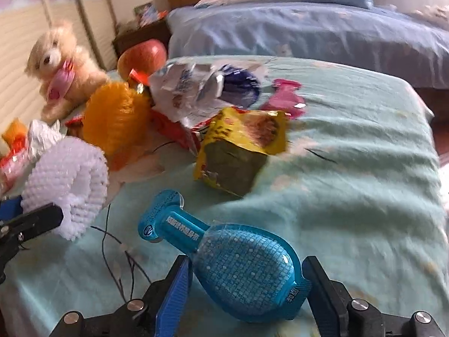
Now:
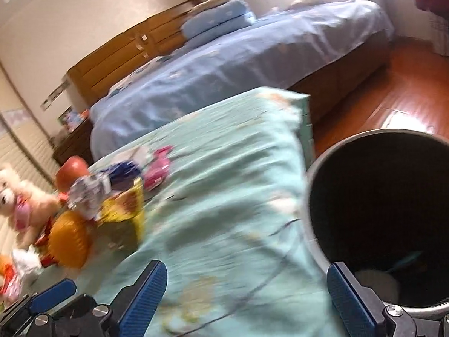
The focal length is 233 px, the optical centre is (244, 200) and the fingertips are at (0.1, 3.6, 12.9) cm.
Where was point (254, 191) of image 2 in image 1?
[427, 205]
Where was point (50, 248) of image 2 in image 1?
[83, 132]
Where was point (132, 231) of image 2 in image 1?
[250, 170]
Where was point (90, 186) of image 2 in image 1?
[195, 77]
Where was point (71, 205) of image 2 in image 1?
[140, 91]
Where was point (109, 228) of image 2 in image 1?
[222, 151]
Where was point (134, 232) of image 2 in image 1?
[253, 174]
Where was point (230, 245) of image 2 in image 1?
[398, 262]
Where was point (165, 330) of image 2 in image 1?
out of view
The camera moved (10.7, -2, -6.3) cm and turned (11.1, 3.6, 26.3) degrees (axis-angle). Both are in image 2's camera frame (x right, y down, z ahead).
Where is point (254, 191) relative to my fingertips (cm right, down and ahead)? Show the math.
Same point in image 1: (427, 205)
Lens distortion: too large to triangulate
Estimated depth ≈ 20.4 cm
Right of the camera = (x - centre x) · depth / focal length = (254 - 244) · 20.4 / 233 = 0.9 cm
Down from the camera = (y - centre y) · depth / focal length = (191 - 200) · 20.4 / 233 = -0.8 cm
Offset = (right, down, depth) - fingertips = (0.9, -0.8, 20.4) - (0.1, 3.6, 12.9) = (0.8, -4.4, 7.5) cm
Between the fingers? no
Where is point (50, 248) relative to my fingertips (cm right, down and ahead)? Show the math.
Same point in image 1: (83, 132)
Lens distortion: too large to triangulate
Estimated depth ≈ 21.5 cm
Right of the camera ≈ -24.8 cm
Down from the camera ≈ 6.1 cm
Offset = (right, down, depth) - fingertips = (-24.8, 6.1, 21.5) - (0.1, 3.6, 12.9) = (-24.9, 2.5, 8.6) cm
Between the fingers? no
